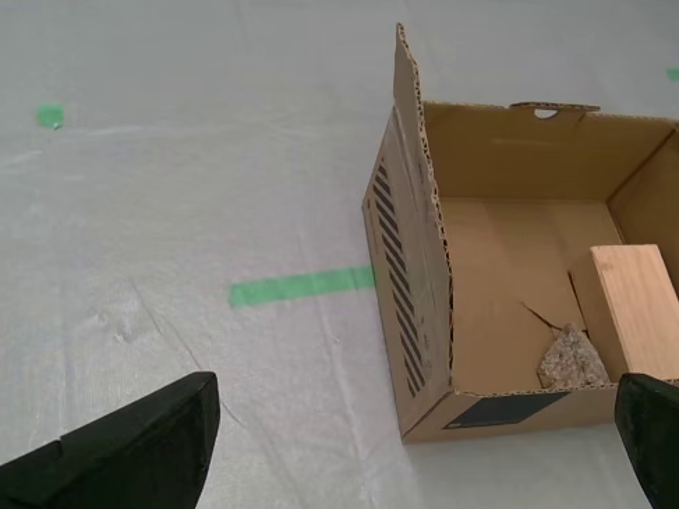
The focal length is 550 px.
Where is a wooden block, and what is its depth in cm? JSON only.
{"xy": [637, 328], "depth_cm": 39.1}
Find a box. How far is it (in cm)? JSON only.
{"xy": [488, 197], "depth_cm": 46.6}
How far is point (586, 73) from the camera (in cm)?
59.3
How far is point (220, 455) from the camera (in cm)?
33.9
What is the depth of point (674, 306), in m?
0.40
